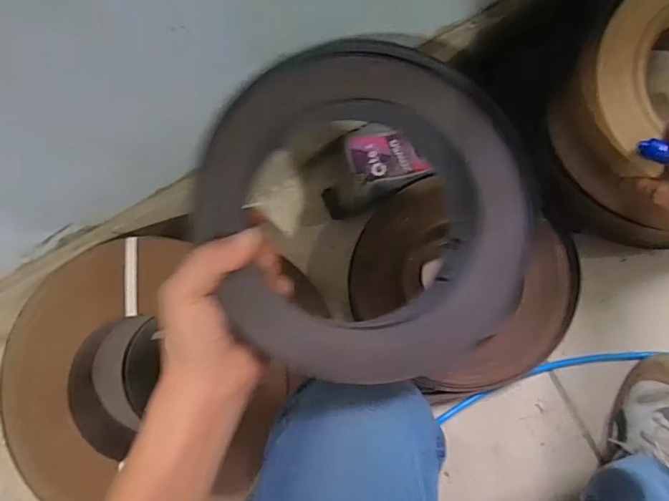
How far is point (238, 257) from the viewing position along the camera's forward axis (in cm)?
31.7

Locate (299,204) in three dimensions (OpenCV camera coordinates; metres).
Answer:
(-0.049, -0.065, 0.674)

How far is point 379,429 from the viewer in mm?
367

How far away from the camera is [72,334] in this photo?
0.554 meters

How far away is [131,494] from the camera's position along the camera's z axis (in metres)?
0.294

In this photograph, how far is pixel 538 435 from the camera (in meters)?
0.639

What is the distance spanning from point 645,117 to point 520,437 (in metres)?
0.416

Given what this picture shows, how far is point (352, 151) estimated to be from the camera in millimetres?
622

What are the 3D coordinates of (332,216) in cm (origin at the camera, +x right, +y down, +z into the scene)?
(-0.2, -4.6, 64.7)

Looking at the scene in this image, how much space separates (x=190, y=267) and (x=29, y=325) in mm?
368

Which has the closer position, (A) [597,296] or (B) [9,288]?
(B) [9,288]

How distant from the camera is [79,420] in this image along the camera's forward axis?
0.549m

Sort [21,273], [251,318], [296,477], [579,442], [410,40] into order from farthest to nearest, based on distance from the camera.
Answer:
[579,442], [21,273], [410,40], [296,477], [251,318]

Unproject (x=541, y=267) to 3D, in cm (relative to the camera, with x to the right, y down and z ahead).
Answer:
(26.1, 2.1, 60.5)

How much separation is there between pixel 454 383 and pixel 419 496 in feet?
0.848

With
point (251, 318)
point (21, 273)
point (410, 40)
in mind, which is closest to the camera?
point (251, 318)

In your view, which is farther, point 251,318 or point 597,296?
point 597,296

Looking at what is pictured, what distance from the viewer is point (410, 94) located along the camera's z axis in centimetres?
37.1

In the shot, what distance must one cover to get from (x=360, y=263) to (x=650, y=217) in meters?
0.325

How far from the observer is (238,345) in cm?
33.0

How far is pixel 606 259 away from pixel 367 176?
333mm

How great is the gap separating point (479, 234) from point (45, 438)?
52.5cm

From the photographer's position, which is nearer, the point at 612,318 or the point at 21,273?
the point at 21,273
